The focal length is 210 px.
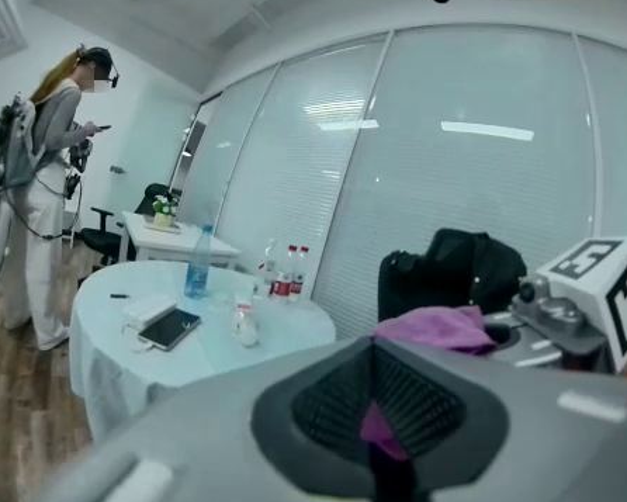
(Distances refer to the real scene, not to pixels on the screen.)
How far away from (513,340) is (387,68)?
1.46m

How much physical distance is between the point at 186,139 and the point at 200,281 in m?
3.42

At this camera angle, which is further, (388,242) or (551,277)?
(388,242)

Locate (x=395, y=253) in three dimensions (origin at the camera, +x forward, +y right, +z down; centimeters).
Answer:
(63.9, 26.0, 1.1)

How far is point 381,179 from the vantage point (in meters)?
0.92

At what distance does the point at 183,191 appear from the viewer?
2515 mm

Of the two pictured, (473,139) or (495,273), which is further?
(473,139)

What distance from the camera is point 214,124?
7.494ft

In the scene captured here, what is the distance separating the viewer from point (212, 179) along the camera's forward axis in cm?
199.9

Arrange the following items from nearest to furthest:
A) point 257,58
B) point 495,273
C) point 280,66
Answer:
point 495,273 < point 280,66 < point 257,58

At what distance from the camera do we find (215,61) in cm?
279.8

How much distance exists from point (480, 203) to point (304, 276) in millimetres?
796

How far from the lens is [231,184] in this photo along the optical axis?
1742 mm

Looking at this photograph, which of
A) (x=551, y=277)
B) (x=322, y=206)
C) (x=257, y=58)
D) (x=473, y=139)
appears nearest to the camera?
(x=551, y=277)

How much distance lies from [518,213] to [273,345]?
94.1cm

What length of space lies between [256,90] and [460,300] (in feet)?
7.91

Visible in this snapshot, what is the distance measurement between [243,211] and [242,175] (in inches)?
13.11

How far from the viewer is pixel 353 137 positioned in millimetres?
1042

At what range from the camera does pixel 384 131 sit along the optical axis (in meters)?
0.93

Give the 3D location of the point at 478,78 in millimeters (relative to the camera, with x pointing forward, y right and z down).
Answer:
(630, 757, -852)

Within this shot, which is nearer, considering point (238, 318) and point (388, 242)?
point (238, 318)

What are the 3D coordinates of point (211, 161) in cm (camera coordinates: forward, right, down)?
(210.1, -110.3, -91.5)

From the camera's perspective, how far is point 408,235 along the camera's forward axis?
0.82 meters
